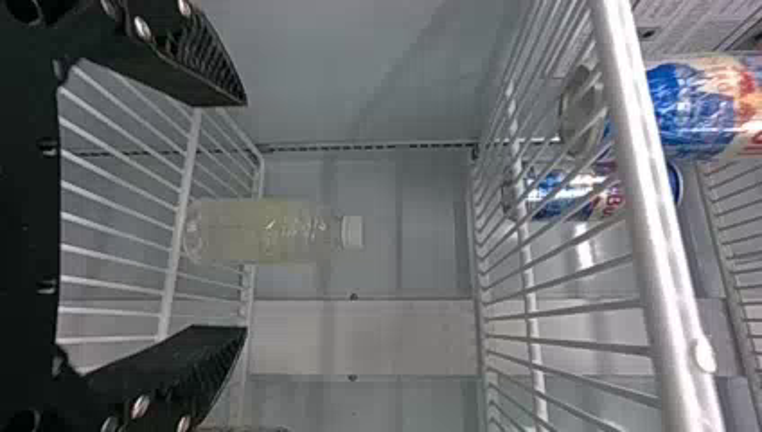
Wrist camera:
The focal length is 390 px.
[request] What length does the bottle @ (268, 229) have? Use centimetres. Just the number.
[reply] 15.1
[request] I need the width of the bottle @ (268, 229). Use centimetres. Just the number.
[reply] 5.3
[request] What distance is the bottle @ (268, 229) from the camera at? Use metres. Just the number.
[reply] 0.322
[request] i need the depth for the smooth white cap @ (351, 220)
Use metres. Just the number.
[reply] 0.336
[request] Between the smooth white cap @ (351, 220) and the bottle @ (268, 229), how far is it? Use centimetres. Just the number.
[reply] 6.9
